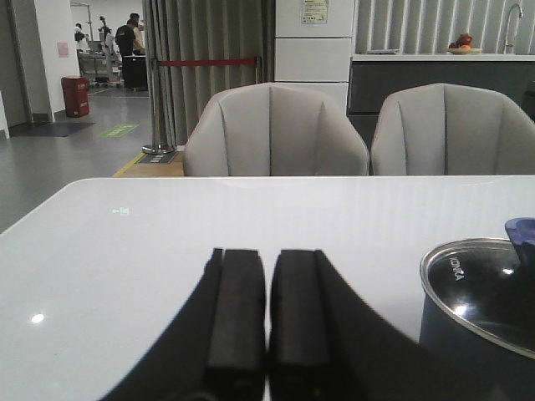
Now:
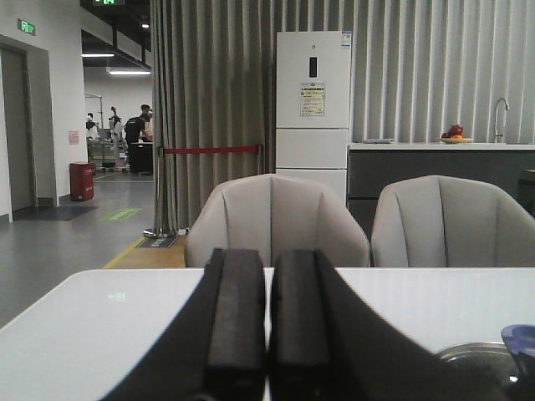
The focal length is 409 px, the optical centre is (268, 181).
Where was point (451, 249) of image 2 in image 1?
[451, 158]
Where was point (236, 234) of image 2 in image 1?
[235, 146]
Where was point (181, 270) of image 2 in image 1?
[181, 178]
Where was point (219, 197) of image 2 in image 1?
[216, 107]
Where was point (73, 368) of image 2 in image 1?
[76, 266]
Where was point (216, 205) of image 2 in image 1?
[214, 115]
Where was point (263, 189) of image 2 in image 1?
[262, 98]
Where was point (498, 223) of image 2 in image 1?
[501, 132]
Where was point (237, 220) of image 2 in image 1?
[235, 130]
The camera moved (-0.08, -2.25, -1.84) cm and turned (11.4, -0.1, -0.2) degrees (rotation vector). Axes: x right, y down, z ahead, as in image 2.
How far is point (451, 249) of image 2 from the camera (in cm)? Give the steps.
Match in image 1: (451, 158)
Lens distortion: small
With the camera's turn undone = (451, 158) rotated by (-11.4, 0.1, 0.2) degrees = (453, 240)
Shift in y = 240 - 249 = -9 px, too small to triangulate
Depth ≈ 117.7 cm
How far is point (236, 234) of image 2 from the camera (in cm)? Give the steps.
Match in image 1: (235, 146)
Lens distortion: small
With the camera's turn undone = (235, 146) rotated by (-11.4, 0.1, 0.2) degrees = (236, 228)
Shift in y = 228 - 234 = -6 px, too small to triangulate
Depth ≈ 113.1 cm
